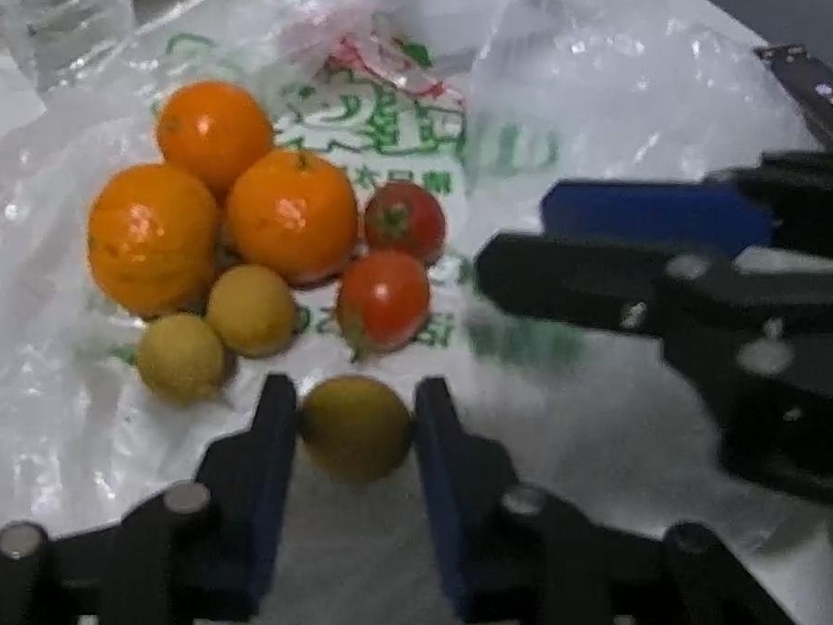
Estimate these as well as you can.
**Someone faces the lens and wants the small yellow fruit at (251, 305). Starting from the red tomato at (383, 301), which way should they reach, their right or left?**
right

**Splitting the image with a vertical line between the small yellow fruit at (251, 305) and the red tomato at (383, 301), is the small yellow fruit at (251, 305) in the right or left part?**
left

